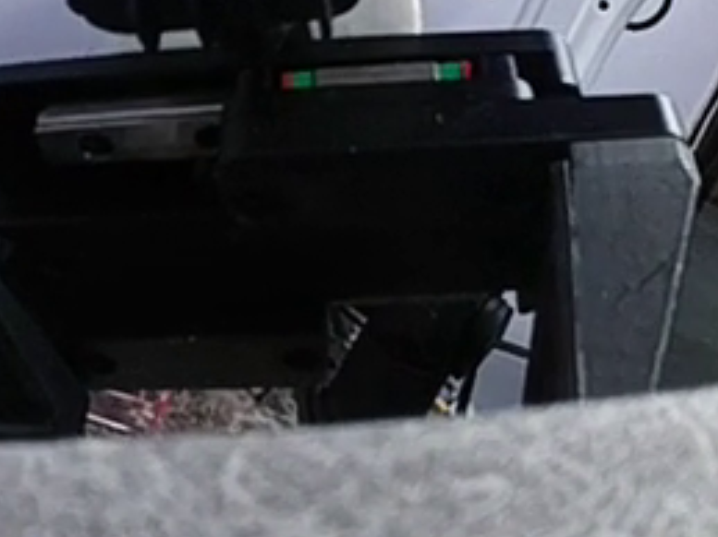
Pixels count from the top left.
Between the surface at (589,51) and the surface at (267,231), the greater distance from the camera belongs to the surface at (589,51).
The surface at (431,117) appears at a camera distance of 14.0 centimetres.
The image puts the surface at (54,261) at a depth of 16.3 centimetres.
Judging by eye, the surface at (237,289) is 16.7 centimetres from the camera.
